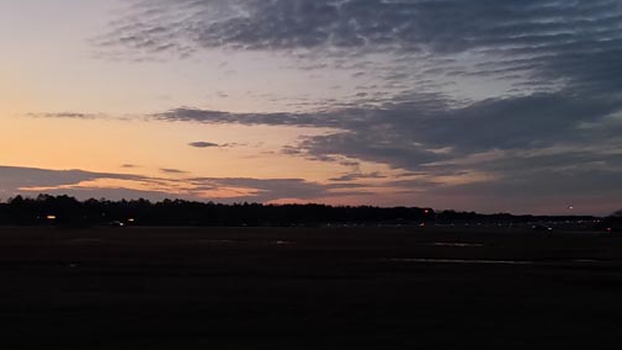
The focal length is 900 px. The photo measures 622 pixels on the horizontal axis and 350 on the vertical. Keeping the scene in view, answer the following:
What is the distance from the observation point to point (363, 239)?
72035mm

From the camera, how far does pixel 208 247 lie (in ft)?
172

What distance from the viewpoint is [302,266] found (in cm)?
3310

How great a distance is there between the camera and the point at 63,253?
4118 centimetres

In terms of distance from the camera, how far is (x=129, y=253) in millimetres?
42206

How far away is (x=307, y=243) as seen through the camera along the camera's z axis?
62319mm
